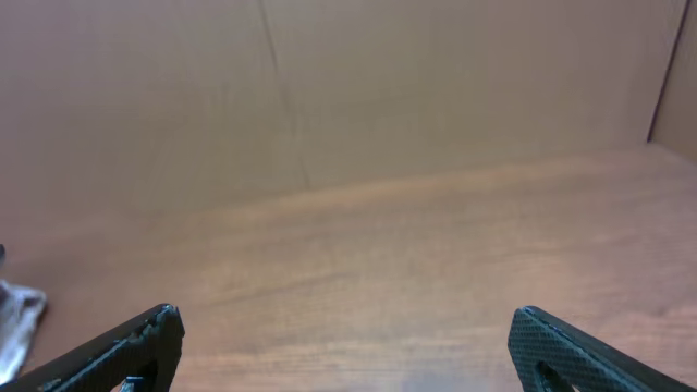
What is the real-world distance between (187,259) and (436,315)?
1.383 feet

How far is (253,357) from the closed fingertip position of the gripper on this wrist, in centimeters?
37.1

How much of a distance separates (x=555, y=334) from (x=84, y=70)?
768 millimetres

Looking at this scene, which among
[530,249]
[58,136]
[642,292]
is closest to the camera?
[642,292]

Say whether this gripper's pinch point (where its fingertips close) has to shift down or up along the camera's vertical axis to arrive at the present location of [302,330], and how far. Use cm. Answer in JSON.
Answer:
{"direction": "down", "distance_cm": 13.3}

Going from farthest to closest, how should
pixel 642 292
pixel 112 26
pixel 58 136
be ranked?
1. pixel 58 136
2. pixel 112 26
3. pixel 642 292

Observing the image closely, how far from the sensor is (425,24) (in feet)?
1.88

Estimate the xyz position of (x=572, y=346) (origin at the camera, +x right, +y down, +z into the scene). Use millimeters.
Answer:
(45, 30, 70)

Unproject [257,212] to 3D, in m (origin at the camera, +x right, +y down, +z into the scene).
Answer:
(-0.174, 0.036, 0.698)

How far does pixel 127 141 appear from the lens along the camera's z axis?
0.68 meters

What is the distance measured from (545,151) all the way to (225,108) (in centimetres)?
61.8

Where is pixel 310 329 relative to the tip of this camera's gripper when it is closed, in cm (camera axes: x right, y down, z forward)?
(-4.2, 13.2, 34.0)

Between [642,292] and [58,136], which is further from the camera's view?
[58,136]

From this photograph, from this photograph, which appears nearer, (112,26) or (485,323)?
(485,323)

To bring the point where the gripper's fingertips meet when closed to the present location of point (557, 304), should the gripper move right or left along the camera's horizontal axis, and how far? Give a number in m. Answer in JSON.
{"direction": "right", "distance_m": 0.245}

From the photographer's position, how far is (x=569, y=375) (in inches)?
2.82

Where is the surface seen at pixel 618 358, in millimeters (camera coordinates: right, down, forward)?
(49, 30, 63)

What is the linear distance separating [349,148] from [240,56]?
25.3cm

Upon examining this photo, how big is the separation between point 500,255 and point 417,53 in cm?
35.2

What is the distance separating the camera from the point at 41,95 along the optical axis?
0.63m

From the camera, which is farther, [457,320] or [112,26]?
[112,26]

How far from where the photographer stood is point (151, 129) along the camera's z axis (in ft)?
2.18

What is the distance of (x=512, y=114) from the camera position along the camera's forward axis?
652 millimetres

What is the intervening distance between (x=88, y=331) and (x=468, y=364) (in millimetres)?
508

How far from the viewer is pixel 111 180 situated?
2.374ft

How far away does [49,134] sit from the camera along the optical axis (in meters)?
0.67

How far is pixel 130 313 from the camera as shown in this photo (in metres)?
0.51
